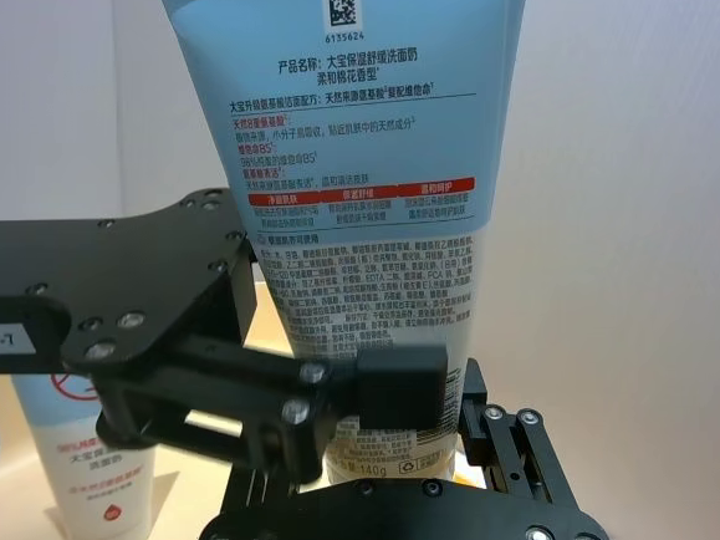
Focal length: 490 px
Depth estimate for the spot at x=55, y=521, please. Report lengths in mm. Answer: 307
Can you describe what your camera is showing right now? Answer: A blue-and-white tube covered in Chinese text stands upright between the black jaws of my gripper. Another tube with similar colours is partly hidden at the lower left. The background is a plain, pale surface.
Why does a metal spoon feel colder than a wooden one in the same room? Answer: Metal conducts heat away from your hand faster than wood does.
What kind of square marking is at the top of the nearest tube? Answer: A black-and-white QR code.
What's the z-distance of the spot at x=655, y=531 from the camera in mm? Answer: 347
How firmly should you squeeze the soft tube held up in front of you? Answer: Gently, so nothing squirts out.
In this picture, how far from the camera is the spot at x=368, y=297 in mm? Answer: 101
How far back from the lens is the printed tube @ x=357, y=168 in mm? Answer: 85
